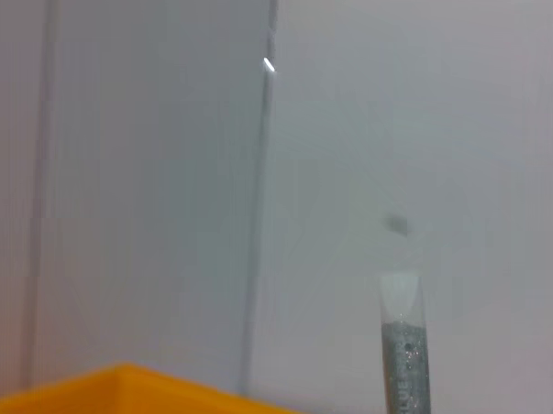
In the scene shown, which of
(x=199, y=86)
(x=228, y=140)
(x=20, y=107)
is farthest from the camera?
(x=228, y=140)

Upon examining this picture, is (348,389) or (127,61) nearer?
(127,61)

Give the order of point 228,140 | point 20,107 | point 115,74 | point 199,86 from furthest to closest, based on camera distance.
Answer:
point 228,140
point 199,86
point 115,74
point 20,107

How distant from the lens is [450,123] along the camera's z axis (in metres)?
0.741

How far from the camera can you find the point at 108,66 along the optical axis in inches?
19.72

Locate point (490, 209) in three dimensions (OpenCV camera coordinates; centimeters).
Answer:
(27.3, 0.3, 72.2)

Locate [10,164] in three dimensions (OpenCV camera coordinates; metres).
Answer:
(-0.196, -0.031, 0.413)

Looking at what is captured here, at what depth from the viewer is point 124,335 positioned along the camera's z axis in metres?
0.548

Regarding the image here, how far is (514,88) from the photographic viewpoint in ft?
2.360

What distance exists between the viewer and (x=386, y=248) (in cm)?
76.1

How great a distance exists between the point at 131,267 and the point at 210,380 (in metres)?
0.242

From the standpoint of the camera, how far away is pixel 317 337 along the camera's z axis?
2.583ft

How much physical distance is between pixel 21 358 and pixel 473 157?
0.570 m

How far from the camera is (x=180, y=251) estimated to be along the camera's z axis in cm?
62.9

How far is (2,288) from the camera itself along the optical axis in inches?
16.35

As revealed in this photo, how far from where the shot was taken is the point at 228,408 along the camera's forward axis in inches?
17.12

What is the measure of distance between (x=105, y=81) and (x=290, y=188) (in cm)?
36.7

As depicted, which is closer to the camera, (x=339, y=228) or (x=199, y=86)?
(x=199, y=86)

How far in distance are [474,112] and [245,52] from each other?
1.012 feet

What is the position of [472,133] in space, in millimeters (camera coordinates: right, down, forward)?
(254, -96, 733)

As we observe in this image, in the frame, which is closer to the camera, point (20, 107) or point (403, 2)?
point (20, 107)

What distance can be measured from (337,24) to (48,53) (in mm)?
466

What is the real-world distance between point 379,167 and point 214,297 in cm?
28.5
